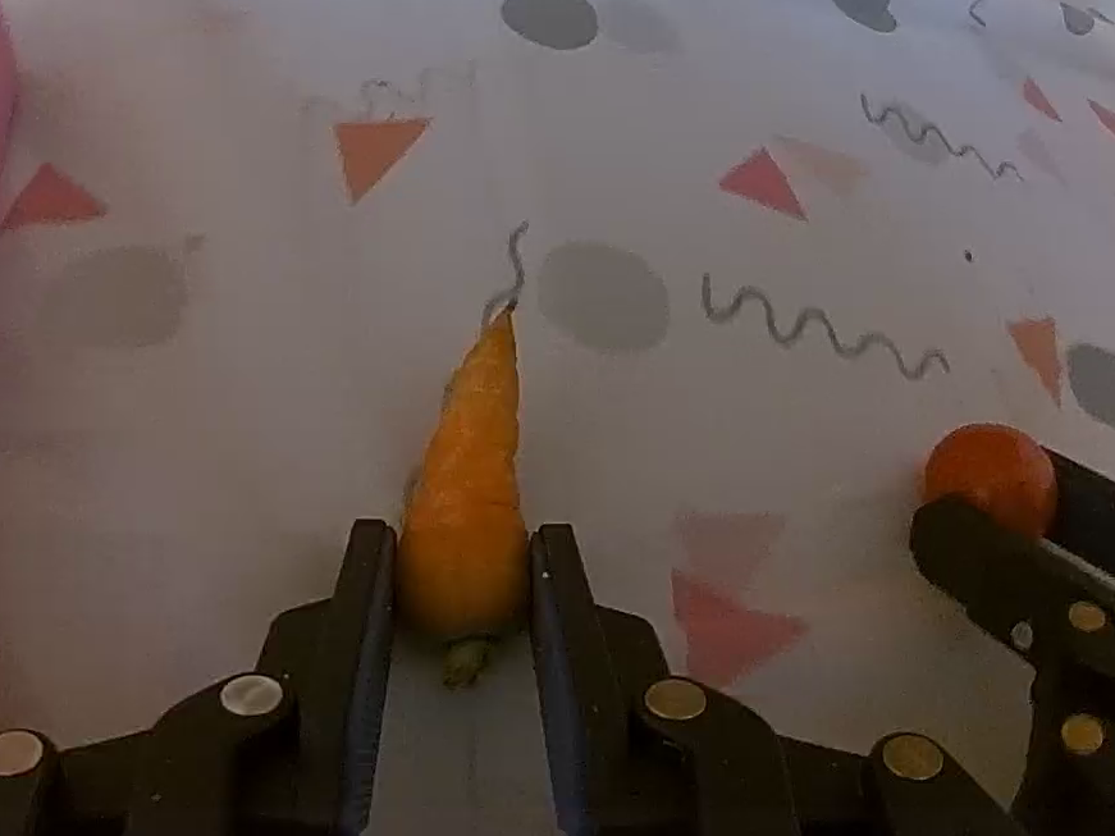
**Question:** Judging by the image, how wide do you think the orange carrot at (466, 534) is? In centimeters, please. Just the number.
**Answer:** 1.7

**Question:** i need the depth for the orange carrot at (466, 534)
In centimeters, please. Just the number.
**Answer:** 11.2

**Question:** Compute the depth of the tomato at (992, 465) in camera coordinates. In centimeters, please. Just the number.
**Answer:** 12.8

